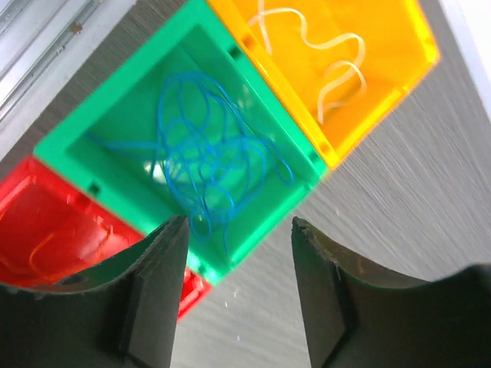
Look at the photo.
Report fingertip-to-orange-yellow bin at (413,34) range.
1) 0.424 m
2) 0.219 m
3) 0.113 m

2) 0.219 m

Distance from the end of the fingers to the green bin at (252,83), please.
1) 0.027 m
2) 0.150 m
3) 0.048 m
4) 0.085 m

4) 0.085 m

